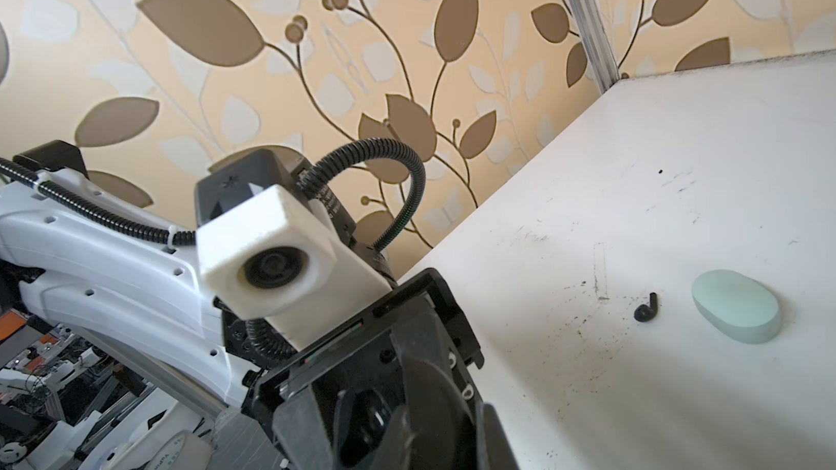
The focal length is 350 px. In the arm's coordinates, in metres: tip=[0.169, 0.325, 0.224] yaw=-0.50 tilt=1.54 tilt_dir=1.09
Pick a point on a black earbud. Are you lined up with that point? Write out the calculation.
Black earbud: pixel (644, 313)
Where the gripper would land if it went straight down: (439, 425)
Offset right in the picture ≈ 0.096 m
Offset up in the picture ≈ 0.186 m
Picture right, in the arm's axes = (cos(yaw), sin(yaw)) = (cos(-0.50), sin(-0.50)) = (0.878, -0.479)
Picture up, in the arm's axes = (-sin(yaw), cos(yaw)) = (0.479, 0.878)
Move = offset right × picture right + offset up × picture up = 0.096 × (0.878, -0.479) + 0.186 × (0.479, 0.878) = (0.173, 0.117) m
Target = tip + move = (0.169, 0.325) + (0.173, 0.117) = (0.342, 0.442) m
Length of the move = √(0.173² + 0.117²) = 0.209 m
Lined up (within 0.02 m)? 0.209 ≥ 0.02, so no
